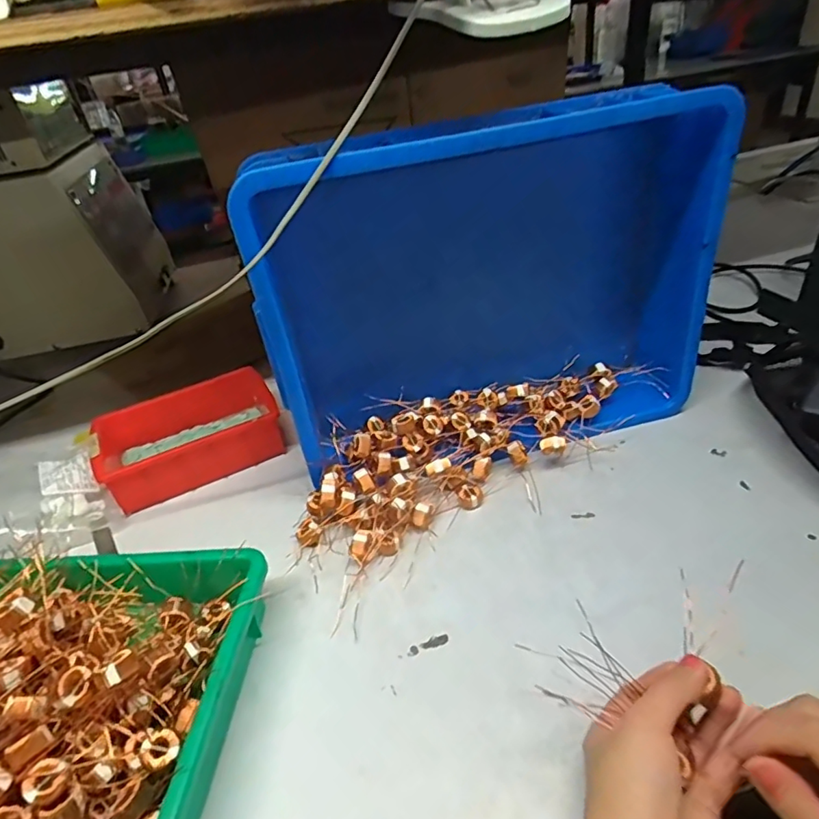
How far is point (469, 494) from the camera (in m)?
0.531
